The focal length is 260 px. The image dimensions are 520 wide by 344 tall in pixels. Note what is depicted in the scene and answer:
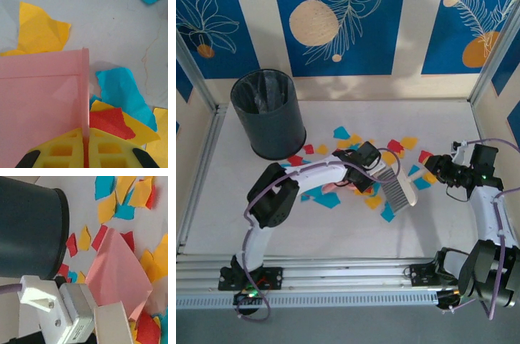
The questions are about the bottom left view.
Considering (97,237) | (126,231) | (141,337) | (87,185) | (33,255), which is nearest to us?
(141,337)

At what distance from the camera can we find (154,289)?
12.73 inches

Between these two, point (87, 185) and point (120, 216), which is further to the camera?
point (87, 185)

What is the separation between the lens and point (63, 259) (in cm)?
59.4

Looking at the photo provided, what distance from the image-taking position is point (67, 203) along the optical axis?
60.5 centimetres

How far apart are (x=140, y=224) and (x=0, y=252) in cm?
30.4

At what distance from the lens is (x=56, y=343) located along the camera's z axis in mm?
222

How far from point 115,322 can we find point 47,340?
0.088 m

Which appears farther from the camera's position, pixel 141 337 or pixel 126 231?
pixel 126 231

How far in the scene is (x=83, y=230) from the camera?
521 mm

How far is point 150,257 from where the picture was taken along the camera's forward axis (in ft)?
1.104

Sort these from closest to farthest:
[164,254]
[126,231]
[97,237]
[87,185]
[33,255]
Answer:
[164,254] < [126,231] < [97,237] < [87,185] < [33,255]

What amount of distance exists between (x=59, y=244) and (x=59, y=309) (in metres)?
0.373

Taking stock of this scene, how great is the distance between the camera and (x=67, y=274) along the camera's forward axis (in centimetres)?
56.8

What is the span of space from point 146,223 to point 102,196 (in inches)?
5.45

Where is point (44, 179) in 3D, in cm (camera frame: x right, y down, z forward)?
(-10.7, -22.6, 77.2)

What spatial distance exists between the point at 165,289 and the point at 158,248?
0.054 m

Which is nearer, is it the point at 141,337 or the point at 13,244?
the point at 141,337

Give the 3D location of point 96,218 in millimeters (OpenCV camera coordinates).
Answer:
(23, -74, 480)

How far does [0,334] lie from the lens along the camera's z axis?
35.34 inches

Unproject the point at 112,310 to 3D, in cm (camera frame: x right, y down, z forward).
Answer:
(2.0, 3.5, 17.9)

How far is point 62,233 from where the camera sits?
22.93 inches

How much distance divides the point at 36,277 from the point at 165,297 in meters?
0.159
